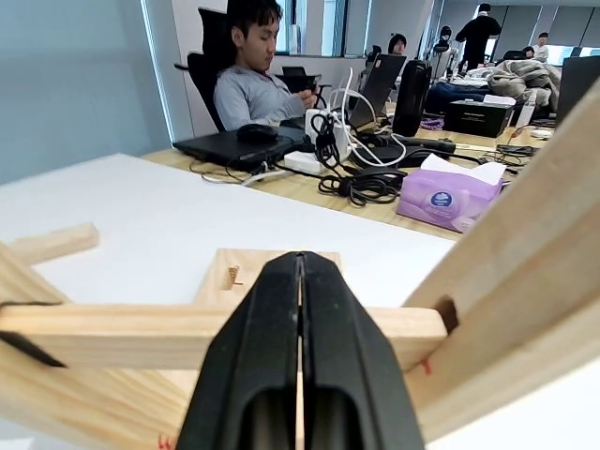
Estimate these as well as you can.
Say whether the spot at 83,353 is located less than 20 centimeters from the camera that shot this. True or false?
True.
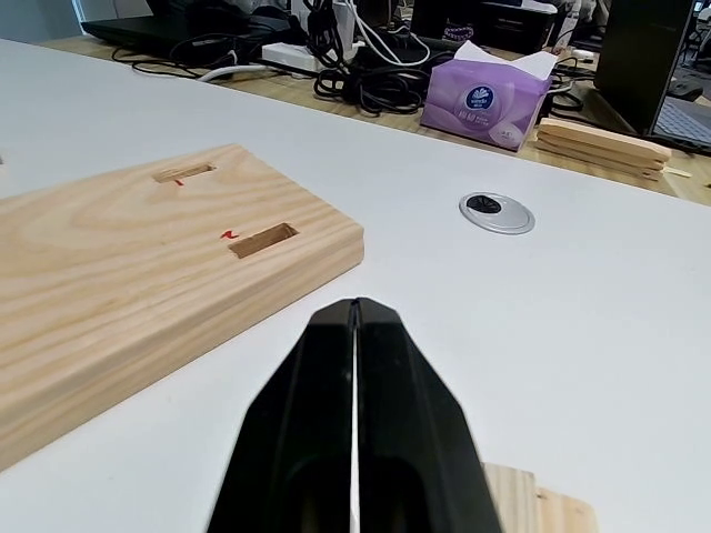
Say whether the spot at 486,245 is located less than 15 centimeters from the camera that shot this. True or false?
False.
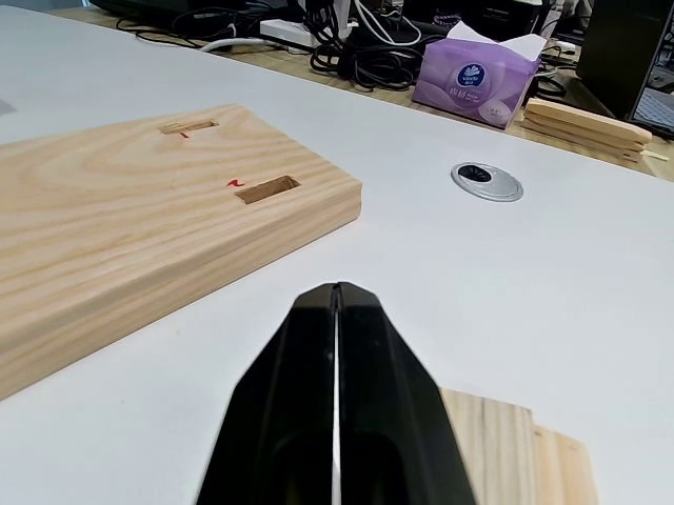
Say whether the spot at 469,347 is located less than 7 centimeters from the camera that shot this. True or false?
False.
